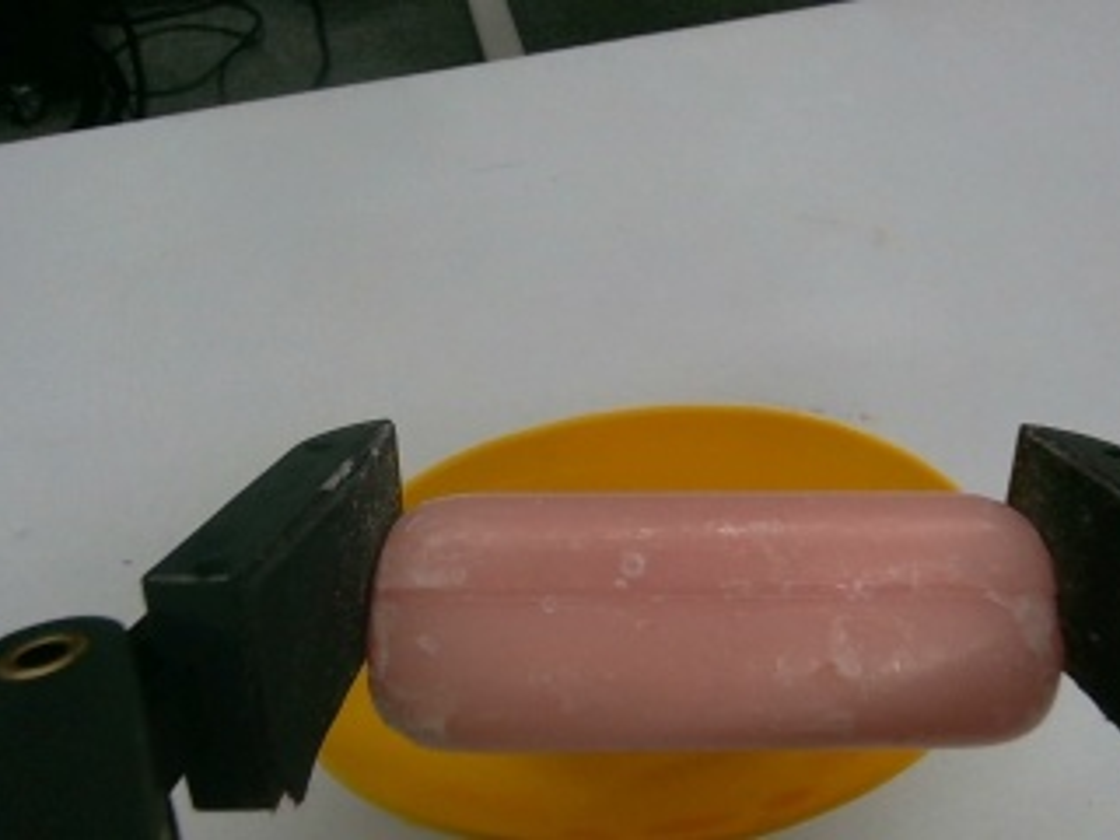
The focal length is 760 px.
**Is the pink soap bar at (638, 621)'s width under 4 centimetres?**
yes

